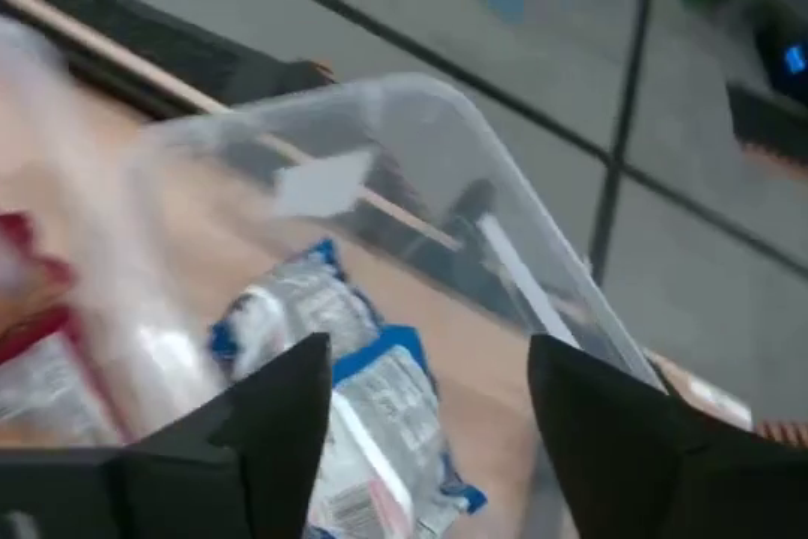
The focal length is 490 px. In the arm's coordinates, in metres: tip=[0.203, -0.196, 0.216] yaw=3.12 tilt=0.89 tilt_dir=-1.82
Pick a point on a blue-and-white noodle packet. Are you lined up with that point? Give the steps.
Blue-and-white noodle packet: pixel (349, 373)
Spot straight below the gripper: (305, 469)
Gap right in the image ≈ 0.013 m
Gap up in the image ≈ 0.045 m
Image right, in the arm's axes = (cos(yaw), sin(yaw)) = (cos(3.12), sin(3.12)) = (-1.000, 0.022)
Image up, in the arm's axes = (-sin(yaw), cos(yaw)) = (-0.022, -1.000)
Move = gap right × image right + gap up × image up = 0.013 × (-1.000, 0.022) + 0.045 × (-0.022, -1.000) = (-0.014, -0.045) m
Goal = tip + move = (0.203, -0.196) + (-0.014, -0.045) = (0.189, -0.241) m
Length of the move = √((-0.014)² + (-0.045)²) = 0.047 m
Lined up (within 0.02 m)? 0.047 ≥ 0.02, so no
